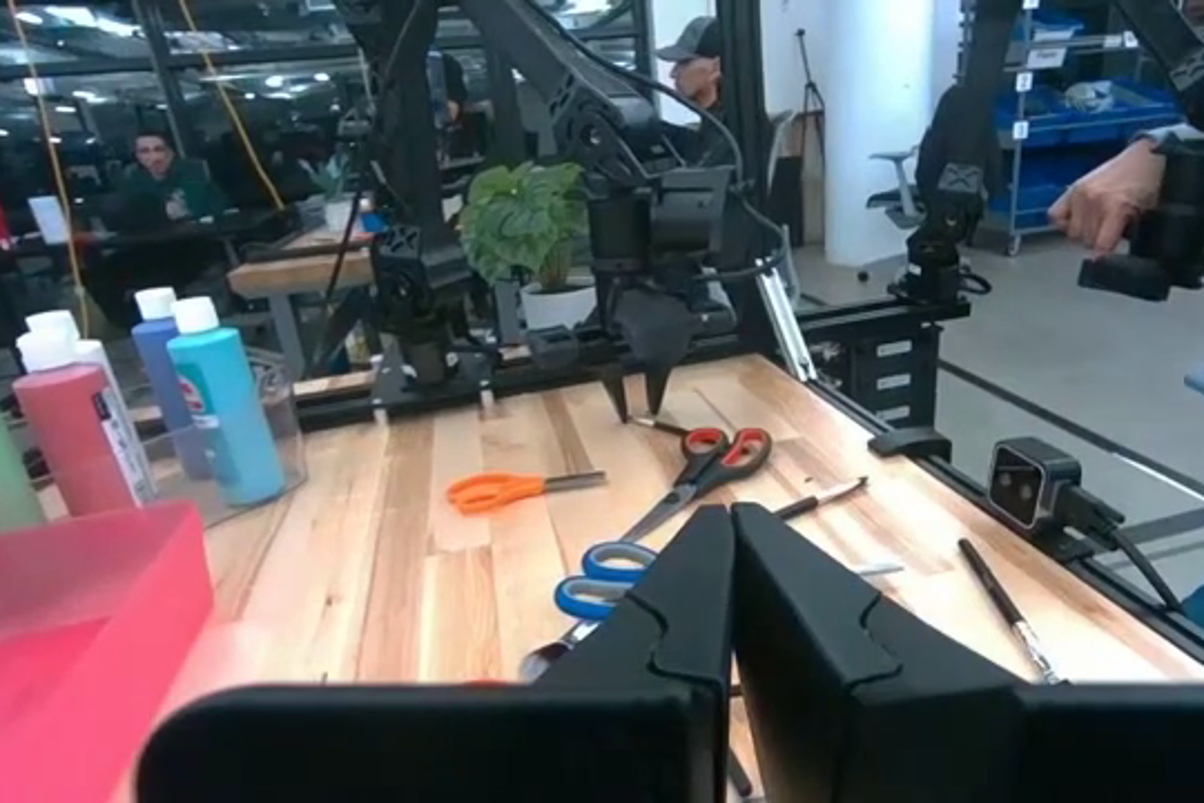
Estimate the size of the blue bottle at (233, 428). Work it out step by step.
True size ≈ 16.7 cm
Opposite edges: (188, 299), (258, 499)
Size in pixels = sqrt((258 - 188)^2 + (499 - 299)^2) = 212 px
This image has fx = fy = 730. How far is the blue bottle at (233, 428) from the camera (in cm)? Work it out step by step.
Distance = focal length * true size / size in pixels = 730 * 16.7 / 212 = 57.5 cm
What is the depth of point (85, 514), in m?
0.51
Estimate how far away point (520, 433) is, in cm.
68.4
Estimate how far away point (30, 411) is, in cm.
48.2
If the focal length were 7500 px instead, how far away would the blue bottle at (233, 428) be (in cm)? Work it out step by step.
Distance = focal length * true size / size in pixels = 7500 * 16.7 / 212 = 590.8 cm
